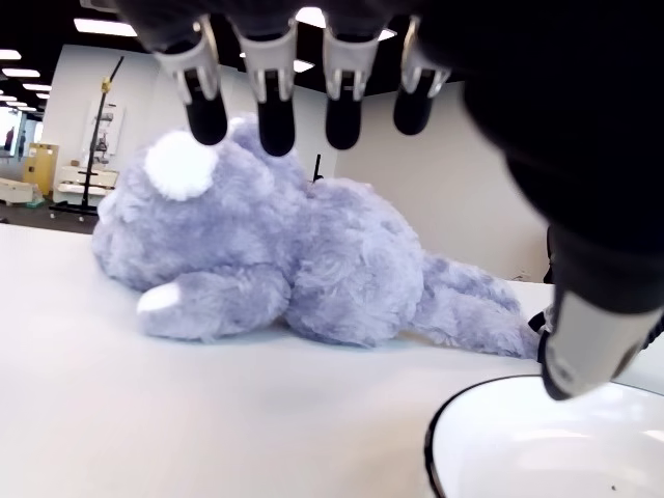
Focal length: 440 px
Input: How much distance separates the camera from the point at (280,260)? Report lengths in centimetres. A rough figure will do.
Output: Approximately 17 centimetres.
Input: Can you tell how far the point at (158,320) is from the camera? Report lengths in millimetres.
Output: Somewhere near 143 millimetres.
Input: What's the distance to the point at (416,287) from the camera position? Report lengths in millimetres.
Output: Depth: 188 millimetres.
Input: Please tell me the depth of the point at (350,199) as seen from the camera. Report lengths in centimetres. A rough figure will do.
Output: Estimated at 18 centimetres.
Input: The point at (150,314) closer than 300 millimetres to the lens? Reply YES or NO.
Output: YES.
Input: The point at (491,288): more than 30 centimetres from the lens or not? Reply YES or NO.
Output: NO.
